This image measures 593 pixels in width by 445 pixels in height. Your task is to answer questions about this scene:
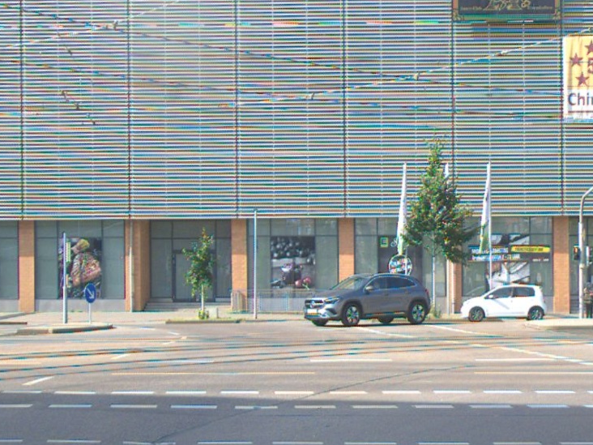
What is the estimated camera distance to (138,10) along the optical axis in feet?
237

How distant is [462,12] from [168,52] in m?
14.8

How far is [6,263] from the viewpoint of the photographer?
67154mm

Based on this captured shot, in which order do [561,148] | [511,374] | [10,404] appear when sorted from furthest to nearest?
[561,148]
[511,374]
[10,404]

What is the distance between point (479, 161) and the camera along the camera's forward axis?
64364mm

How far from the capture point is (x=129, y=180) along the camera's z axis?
218 feet

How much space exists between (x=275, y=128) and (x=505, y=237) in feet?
41.1

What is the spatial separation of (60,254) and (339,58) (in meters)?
16.9

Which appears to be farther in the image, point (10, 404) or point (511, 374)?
point (511, 374)

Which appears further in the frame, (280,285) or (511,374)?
(280,285)

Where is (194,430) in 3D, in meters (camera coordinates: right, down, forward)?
(-1.00, 1.96, 12.95)

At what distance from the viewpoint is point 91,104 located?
218ft

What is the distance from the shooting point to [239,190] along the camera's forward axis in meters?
65.6

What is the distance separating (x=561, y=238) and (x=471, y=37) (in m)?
10.5

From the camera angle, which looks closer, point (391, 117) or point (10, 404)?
point (10, 404)

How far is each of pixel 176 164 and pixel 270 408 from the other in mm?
51689

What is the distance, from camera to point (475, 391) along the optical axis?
16786 millimetres

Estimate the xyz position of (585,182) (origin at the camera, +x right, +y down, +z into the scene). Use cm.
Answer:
(1426, -188, 6382)

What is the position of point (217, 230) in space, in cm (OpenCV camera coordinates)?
(-407, 41, 6831)

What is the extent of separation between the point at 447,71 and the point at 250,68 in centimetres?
976

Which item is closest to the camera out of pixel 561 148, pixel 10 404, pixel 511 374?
pixel 10 404

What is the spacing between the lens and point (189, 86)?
2602 inches

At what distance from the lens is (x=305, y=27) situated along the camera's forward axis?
215 ft
